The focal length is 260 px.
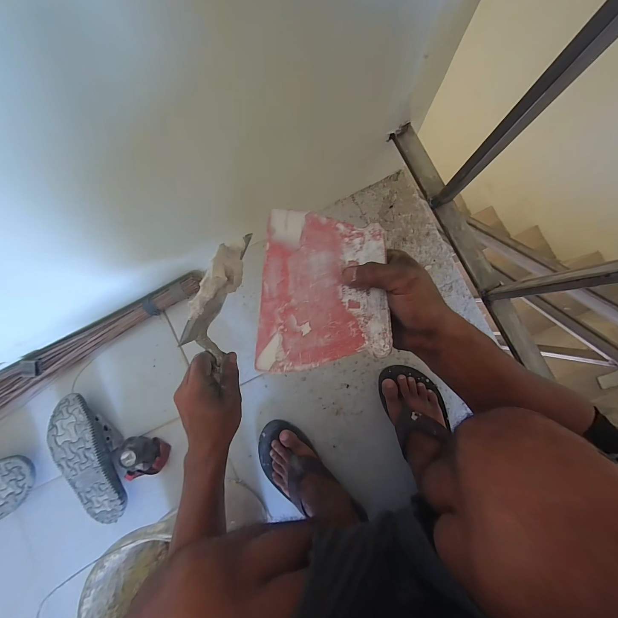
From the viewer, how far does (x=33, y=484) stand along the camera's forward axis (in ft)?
1.916

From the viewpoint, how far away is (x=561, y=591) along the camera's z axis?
0.115m

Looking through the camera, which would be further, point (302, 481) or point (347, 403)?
point (347, 403)

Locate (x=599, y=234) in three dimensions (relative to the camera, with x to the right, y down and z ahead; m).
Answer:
(1.199, -0.307, 1.089)

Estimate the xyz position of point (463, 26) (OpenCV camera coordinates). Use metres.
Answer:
(0.177, -0.324, 0.303)

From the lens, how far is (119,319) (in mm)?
577

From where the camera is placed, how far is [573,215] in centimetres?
118.4

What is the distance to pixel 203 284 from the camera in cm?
25.7

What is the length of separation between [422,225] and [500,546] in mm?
552

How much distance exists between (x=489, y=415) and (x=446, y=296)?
1.370 feet

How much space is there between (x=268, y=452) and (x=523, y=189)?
1.753m

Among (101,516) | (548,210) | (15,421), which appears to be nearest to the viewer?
(101,516)

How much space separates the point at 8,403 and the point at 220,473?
0.629 meters

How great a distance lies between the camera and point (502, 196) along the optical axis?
1524 millimetres

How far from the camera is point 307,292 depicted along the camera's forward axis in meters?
0.257

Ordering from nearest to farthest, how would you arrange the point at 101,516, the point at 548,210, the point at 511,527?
1. the point at 511,527
2. the point at 101,516
3. the point at 548,210

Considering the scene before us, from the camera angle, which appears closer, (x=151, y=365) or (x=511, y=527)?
(x=511, y=527)

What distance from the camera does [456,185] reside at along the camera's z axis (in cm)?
35.9

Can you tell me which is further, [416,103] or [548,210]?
[548,210]

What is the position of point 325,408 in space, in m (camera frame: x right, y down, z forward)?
(0.036, 0.213, 0.569)

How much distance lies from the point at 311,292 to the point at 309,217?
0.283 feet

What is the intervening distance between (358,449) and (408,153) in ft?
1.860

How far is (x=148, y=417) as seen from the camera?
611mm
